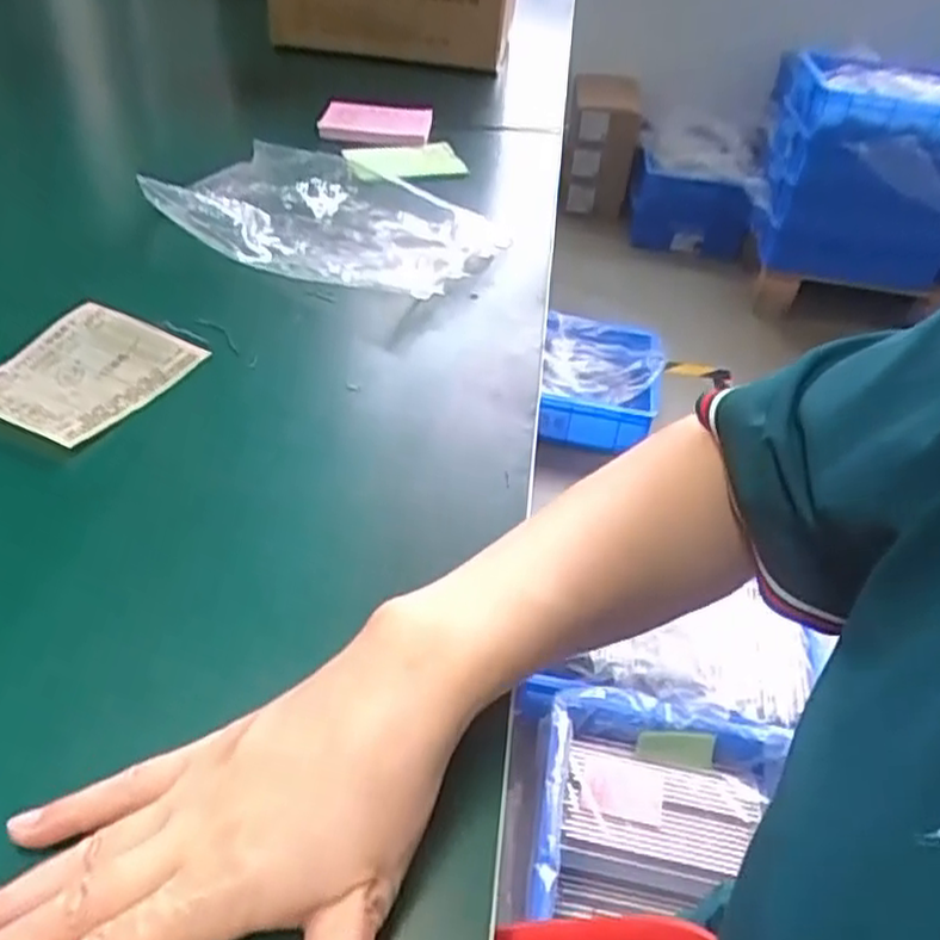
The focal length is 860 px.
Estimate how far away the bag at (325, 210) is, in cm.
63.6
